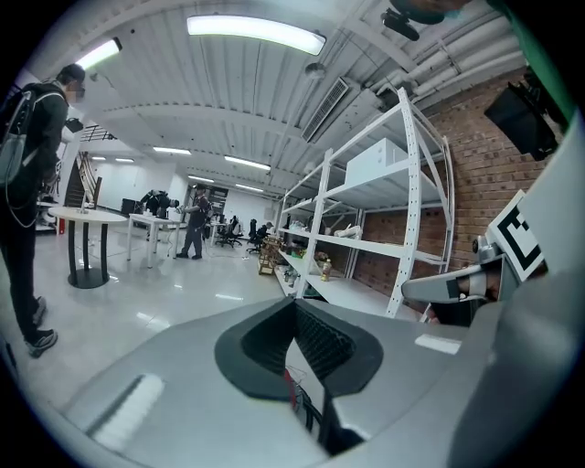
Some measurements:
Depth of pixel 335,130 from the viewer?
1.70 m

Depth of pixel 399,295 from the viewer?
0.45 m

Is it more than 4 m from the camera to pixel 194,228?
no

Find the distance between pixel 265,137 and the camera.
2.71 m

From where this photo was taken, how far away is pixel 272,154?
3.36 m

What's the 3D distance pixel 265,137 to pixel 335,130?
1.70 m

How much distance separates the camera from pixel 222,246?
4.70 m

